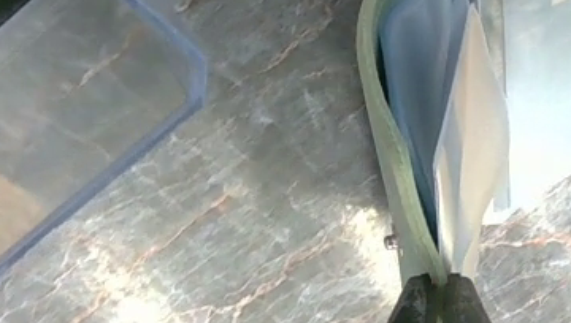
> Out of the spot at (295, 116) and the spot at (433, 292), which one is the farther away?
The spot at (295, 116) is more distant.
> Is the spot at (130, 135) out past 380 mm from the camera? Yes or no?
no
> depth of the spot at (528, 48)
Close to 185 mm.
